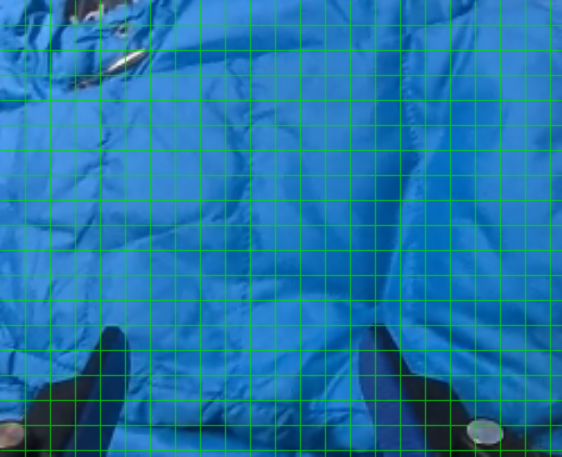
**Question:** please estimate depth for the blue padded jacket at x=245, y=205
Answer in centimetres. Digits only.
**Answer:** 18.7

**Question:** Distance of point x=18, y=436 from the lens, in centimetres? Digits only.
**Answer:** 7.0

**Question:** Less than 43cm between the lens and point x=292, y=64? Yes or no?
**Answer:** Yes.

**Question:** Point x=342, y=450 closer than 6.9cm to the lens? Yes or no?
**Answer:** No.

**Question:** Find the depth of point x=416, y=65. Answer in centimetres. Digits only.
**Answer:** 18.2

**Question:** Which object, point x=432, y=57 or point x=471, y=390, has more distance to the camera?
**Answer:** point x=432, y=57

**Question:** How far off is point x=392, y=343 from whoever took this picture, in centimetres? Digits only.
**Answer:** 10.7

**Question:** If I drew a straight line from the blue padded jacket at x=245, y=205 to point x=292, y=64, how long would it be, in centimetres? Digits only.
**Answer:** 6.3

